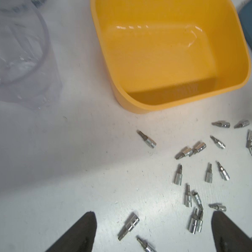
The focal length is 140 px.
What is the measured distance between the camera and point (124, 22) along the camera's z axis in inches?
9.51

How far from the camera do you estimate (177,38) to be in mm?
285

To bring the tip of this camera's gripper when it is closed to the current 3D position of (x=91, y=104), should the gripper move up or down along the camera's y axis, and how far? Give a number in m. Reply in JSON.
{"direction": "up", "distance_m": 0.084}

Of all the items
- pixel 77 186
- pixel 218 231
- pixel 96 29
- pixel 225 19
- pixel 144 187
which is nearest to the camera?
pixel 218 231

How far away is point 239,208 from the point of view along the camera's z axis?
0.262 meters

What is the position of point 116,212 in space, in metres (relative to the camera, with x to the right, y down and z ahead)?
(-0.013, 0.122, 0.211)

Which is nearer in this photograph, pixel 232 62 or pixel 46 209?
pixel 46 209

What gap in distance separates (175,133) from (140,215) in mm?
144

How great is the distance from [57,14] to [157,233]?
356 mm

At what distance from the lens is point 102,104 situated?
0.230 meters

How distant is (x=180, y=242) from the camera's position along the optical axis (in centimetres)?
22.6

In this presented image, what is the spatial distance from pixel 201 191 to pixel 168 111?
156mm

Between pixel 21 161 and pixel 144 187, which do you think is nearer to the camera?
pixel 21 161

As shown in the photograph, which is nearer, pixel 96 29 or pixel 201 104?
pixel 96 29

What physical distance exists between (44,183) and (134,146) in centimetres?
13.2

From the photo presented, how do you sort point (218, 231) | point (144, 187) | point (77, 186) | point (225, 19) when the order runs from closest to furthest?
1. point (218, 231)
2. point (77, 186)
3. point (144, 187)
4. point (225, 19)

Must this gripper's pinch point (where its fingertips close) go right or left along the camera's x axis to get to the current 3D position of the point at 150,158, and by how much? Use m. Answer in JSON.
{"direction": "right", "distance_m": 0.033}

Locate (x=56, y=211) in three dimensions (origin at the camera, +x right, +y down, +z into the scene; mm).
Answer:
(-91, 107, 195)

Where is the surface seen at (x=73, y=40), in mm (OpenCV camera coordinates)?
(-78, -123, 233)

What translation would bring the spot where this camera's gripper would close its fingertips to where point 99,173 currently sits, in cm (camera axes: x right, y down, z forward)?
(-4.9, 1.3, 12.1)

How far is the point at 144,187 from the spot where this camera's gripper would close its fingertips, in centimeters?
14.1

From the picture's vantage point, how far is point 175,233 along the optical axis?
0.742 ft

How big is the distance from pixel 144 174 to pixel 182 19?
282 millimetres

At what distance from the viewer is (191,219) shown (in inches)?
9.22

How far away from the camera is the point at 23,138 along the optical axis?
0.200 meters

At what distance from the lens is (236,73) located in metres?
0.251

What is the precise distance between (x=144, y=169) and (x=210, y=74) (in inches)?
9.47
